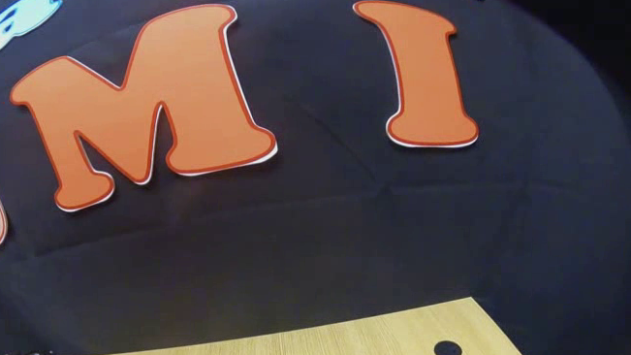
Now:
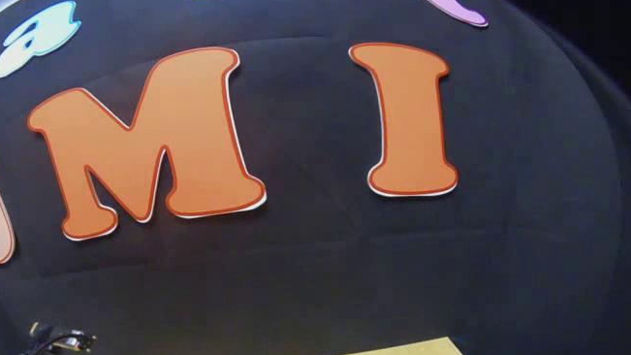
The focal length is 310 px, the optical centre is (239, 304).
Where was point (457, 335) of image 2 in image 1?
[482, 294]
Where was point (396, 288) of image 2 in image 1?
[420, 246]
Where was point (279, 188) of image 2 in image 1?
[291, 138]
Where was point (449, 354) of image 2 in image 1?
[475, 315]
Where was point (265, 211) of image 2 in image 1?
[277, 164]
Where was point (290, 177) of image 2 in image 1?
[302, 127]
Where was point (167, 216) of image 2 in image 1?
[168, 176]
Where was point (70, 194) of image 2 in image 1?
[60, 163]
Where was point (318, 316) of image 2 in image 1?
[338, 278]
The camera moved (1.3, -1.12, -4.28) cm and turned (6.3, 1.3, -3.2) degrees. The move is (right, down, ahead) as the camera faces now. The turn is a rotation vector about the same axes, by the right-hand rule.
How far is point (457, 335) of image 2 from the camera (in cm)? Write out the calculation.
In image 1: (482, 294)
Lens distortion: too large to triangulate
Estimated depth ≈ 56.5 cm
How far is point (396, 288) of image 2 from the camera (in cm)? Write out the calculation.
In image 1: (420, 246)
Lens distortion: too large to triangulate
Estimated depth ≈ 50.9 cm
